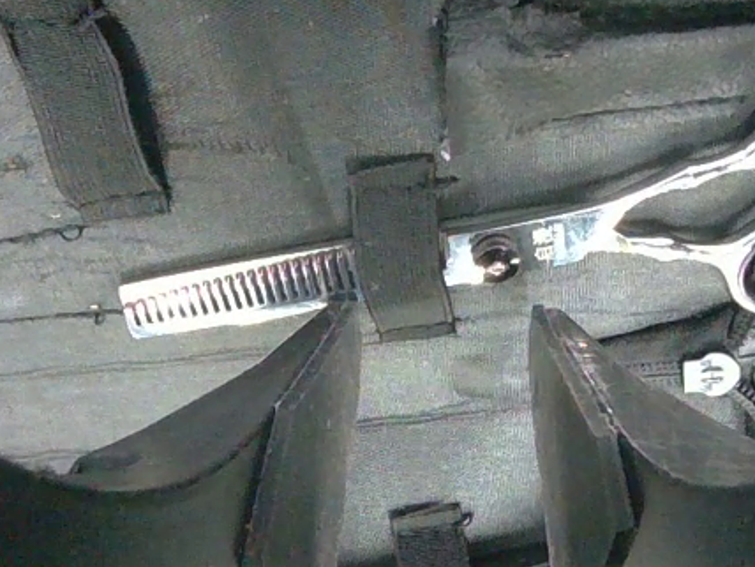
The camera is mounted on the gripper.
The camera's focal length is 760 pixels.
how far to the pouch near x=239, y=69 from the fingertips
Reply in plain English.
Measured from the fingertips, the pouch near x=239, y=69 is 61 mm away.
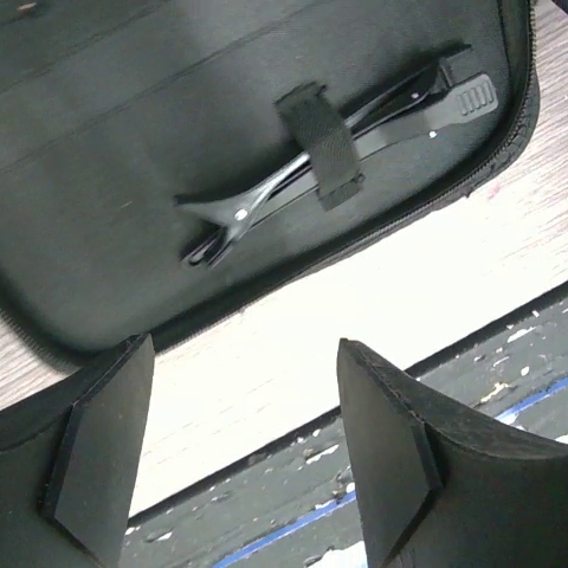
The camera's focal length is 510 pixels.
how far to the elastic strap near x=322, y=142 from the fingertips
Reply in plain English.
Measured from the fingertips, the elastic strap near x=322, y=142 is 80 mm away.
